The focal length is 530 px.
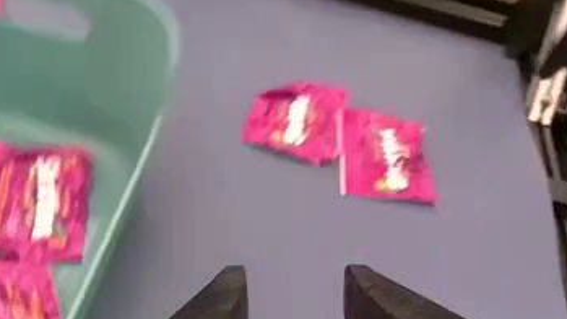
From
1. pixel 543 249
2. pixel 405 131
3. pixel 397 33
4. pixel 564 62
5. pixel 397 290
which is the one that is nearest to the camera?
pixel 397 290

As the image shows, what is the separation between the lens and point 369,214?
15.24 inches

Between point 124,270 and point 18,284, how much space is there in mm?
60

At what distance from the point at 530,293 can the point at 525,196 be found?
0.092m

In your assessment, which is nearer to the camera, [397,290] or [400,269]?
[397,290]

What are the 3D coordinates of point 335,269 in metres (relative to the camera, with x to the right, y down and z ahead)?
(0.034, 0.073, 0.349)

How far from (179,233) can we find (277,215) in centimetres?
7.0

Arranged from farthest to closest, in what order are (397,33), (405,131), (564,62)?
(397,33) → (405,131) → (564,62)

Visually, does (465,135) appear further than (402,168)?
Yes

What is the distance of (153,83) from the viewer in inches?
12.06

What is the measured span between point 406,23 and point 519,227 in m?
0.253

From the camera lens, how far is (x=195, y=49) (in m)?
0.466

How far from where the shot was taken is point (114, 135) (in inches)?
13.89

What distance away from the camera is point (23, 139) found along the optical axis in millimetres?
353

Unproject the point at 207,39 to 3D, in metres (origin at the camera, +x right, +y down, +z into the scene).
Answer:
(-0.069, -0.106, 0.478)

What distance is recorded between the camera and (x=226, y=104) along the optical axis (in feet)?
1.407

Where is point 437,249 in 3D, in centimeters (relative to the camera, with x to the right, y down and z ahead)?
(10.9, 6.5, 37.9)

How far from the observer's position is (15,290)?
279 millimetres

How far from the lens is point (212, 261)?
0.332 meters

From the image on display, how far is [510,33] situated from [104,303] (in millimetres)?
488

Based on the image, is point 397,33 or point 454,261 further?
point 397,33

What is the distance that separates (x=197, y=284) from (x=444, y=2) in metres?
0.421

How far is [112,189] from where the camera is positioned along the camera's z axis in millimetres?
344
